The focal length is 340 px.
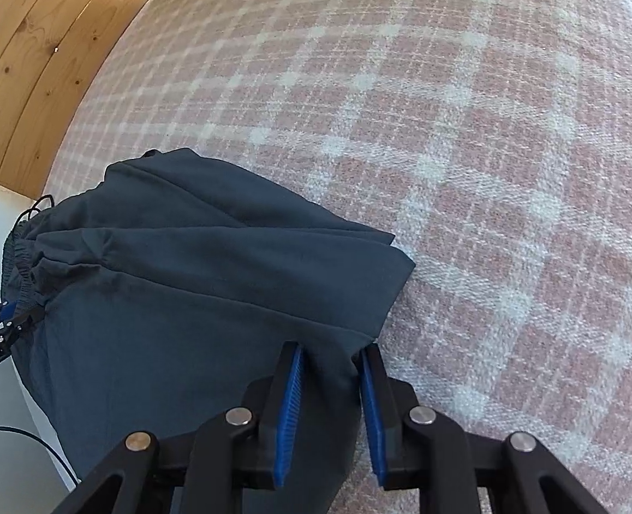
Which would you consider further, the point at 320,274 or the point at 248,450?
the point at 320,274

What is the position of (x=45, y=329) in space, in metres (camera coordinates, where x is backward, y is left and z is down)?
(-0.246, 0.267, 0.068)

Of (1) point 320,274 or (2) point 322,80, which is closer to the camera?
(1) point 320,274

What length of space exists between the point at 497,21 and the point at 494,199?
13.1cm

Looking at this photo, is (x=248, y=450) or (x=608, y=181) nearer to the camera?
(x=248, y=450)

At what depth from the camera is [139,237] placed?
20.7 centimetres

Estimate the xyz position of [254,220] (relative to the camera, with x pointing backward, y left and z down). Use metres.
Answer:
(-0.189, 0.035, -0.020)

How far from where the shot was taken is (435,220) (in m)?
0.156

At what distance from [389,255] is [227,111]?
177mm

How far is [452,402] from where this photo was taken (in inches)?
5.32

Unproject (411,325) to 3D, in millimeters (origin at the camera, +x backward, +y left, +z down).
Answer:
(-152, -45, 32)

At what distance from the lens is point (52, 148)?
0.462m

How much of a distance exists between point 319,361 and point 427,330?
53 millimetres

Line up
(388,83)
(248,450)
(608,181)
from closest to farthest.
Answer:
(248,450) → (608,181) → (388,83)

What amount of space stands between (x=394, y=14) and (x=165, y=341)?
0.269 meters

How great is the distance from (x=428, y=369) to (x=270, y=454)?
0.100 metres

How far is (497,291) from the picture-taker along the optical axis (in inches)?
5.37

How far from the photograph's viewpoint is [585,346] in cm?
11.1

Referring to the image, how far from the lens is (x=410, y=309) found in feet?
0.504

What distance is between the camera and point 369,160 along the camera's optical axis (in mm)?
178

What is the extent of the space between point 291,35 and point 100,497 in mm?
297

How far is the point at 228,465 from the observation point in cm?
6.0

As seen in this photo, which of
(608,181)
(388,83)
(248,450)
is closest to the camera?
(248,450)
